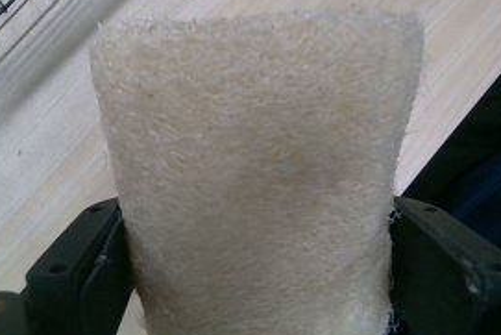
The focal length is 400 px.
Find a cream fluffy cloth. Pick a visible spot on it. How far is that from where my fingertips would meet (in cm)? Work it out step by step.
Where the fingertips would meet: at (254, 224), depth: about 11.4 cm
Cream fluffy cloth: at (256, 104), depth: about 6.0 cm
Forward = object depth - fingertip depth = 6.0 - 11.4 = -5.4 cm
Right of the fingertips: about -0.4 cm
Down from the fingertips: about -2.1 cm
Total distance = sqrt(forward^2 + right^2 + down^2) = sqrt((-5.4)^2 + (-0.4)^2 + (-2.1)^2) = 5.8 cm
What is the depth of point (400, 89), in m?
0.064
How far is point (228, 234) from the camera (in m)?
0.069
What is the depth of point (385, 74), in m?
0.061
